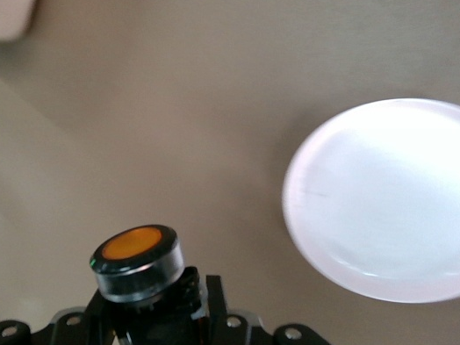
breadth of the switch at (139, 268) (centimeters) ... 3.3
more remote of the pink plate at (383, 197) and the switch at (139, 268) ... pink plate
